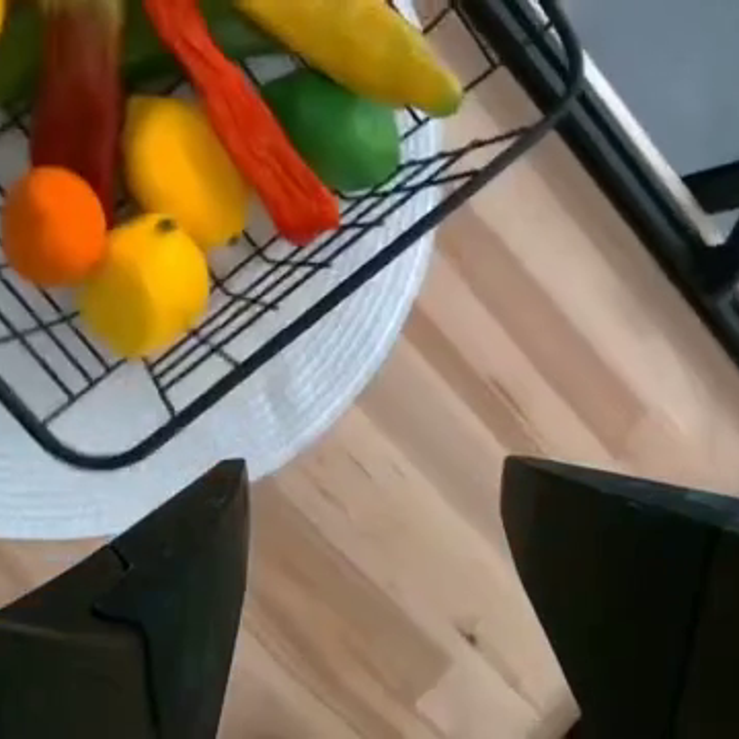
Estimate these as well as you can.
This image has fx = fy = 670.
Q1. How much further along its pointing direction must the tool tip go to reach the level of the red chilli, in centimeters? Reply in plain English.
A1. Still 19.7 cm.

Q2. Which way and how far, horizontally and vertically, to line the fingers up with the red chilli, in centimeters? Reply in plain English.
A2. Shift it 4.5 cm to the left and 6.0 cm up.

